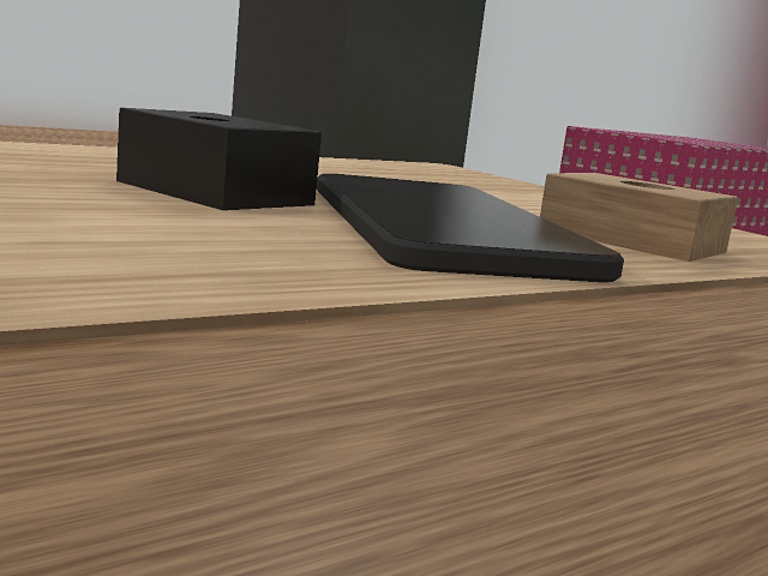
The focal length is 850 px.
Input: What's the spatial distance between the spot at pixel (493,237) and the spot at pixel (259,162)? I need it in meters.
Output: 0.10
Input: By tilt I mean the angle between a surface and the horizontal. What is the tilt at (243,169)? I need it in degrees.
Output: 90
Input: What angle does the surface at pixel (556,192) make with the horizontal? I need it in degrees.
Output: 90
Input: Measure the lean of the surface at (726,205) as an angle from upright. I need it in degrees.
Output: 1
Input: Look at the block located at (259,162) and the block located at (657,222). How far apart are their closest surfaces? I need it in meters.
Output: 0.09
